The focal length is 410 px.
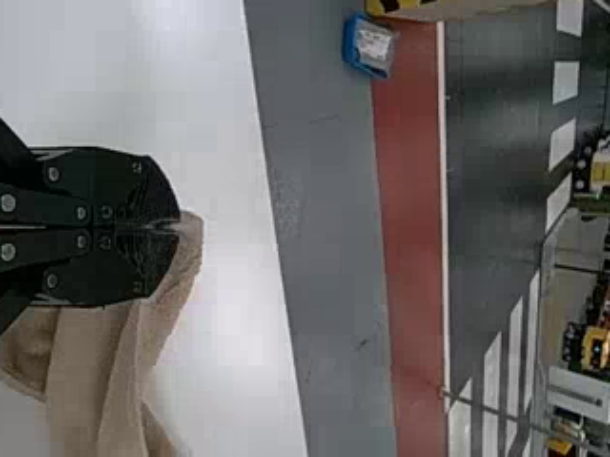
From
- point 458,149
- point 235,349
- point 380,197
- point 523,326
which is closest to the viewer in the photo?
point 235,349

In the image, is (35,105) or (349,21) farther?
(349,21)

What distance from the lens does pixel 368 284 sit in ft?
7.590

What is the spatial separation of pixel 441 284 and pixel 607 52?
9.305 meters

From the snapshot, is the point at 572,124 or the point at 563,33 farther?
the point at 572,124

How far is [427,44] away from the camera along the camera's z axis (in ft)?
8.411

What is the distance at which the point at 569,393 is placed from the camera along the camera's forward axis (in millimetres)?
6463

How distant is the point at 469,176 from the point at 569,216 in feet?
15.458

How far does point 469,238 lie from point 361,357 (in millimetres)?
1732

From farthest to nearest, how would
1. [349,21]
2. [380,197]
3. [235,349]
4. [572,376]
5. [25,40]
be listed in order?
[572,376] > [380,197] > [349,21] > [235,349] > [25,40]

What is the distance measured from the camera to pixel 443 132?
9.435 feet

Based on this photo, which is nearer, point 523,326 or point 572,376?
point 523,326

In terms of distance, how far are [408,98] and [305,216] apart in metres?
1.129

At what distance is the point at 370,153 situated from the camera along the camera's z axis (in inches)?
86.52

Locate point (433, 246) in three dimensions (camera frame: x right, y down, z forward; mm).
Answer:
(927, 130, 2945)

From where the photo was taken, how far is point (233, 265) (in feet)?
1.714

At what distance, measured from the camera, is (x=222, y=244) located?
507 millimetres

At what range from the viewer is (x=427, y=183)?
2765 mm

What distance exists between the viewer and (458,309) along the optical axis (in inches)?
136.65

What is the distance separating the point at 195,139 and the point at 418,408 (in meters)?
3.116

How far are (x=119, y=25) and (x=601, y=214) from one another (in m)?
8.882

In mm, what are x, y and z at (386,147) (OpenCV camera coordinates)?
(456, -455, 2304)

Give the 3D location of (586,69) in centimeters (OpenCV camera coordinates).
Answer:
(513.1, -290.7, 730.2)
